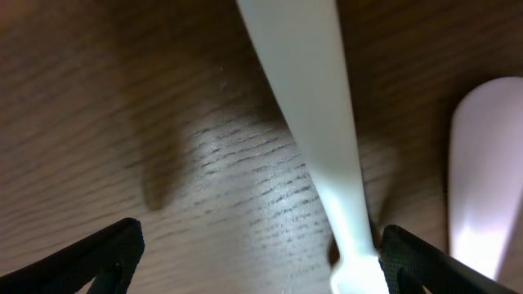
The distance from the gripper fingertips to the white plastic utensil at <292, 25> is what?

The distance from the fingertips to the white plastic utensil at <292, 25> is 72 millimetres.

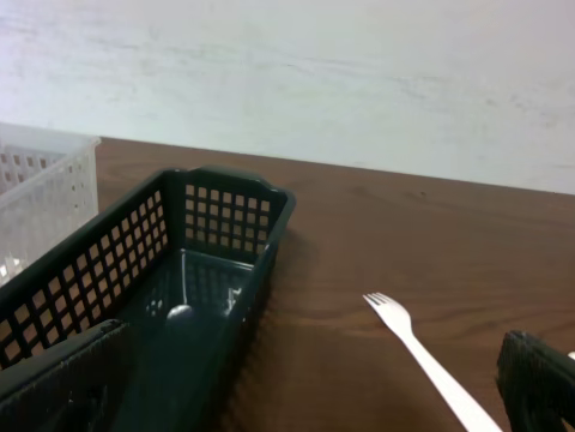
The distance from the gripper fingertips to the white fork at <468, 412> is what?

The distance from the fingertips to the white fork at <468, 412> is 238 millimetres.

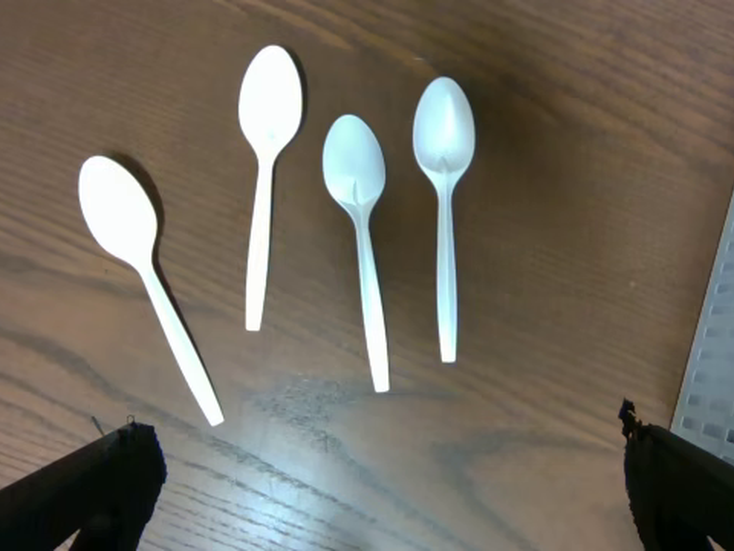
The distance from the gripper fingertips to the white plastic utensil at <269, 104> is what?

The distance from the fingertips to the white plastic utensil at <269, 104> is 254 millimetres.

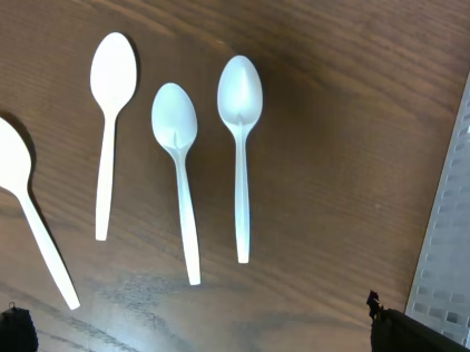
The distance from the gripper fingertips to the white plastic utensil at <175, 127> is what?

The distance from the fingertips to the white plastic utensil at <175, 127> is 224 millimetres.

